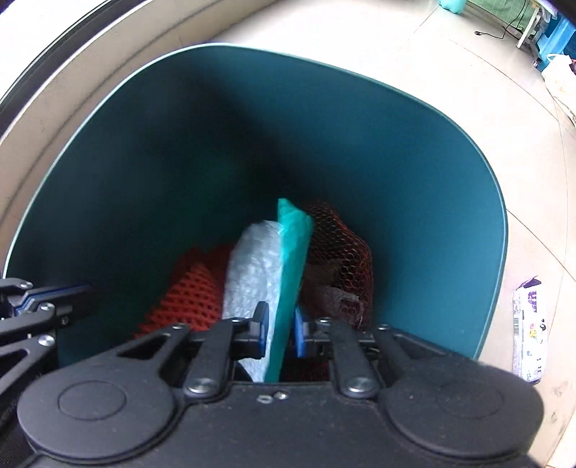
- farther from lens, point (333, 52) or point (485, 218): point (333, 52)
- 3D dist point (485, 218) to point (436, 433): 9.1 centimeters
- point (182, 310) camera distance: 22.3 centimeters
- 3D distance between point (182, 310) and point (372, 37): 74.0 centimeters
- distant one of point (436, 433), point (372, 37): point (372, 37)
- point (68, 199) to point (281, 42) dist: 60.9 centimeters
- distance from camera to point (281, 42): 50.1 centimeters
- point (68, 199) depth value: 13.1 centimeters
